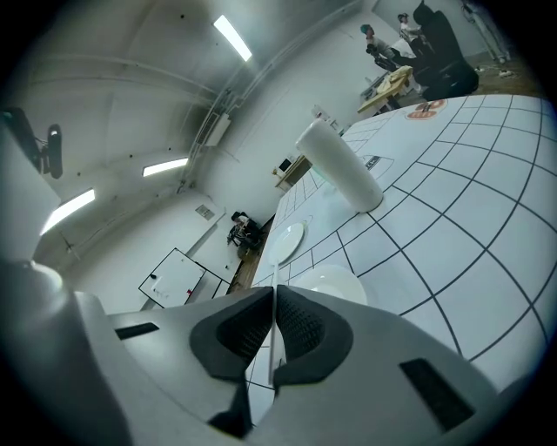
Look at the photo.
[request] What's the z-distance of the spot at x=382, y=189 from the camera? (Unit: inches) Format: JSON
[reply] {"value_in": 8.1}
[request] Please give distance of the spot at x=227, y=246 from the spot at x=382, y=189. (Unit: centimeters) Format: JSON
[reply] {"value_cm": 410.1}
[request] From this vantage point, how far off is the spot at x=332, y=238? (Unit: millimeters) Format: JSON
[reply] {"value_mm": 247}
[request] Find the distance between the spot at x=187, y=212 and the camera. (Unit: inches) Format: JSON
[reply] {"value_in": 138.2}
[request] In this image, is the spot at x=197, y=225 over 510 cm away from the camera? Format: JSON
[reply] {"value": false}
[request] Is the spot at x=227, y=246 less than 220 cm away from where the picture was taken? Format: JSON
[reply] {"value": false}
